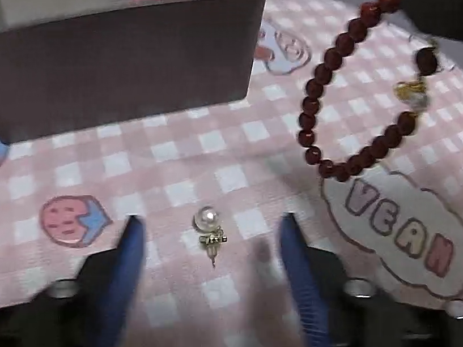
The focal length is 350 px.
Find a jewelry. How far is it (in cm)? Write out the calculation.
Position in the image: (208, 218)
Opposite edges: (201, 207), (218, 253)
Size in the image = √((218 - 201)² + (253 - 207)²) = 49 px
Real size ≈ 2.1 cm
Distance from the camera = focal length · real size / size in the image = 350 · 2.1 / 49 = 15.0 cm
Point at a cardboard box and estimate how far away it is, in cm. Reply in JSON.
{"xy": [60, 50], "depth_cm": 13.5}
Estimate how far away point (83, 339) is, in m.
0.062
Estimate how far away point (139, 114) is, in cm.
18.0
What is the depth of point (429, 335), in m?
0.059
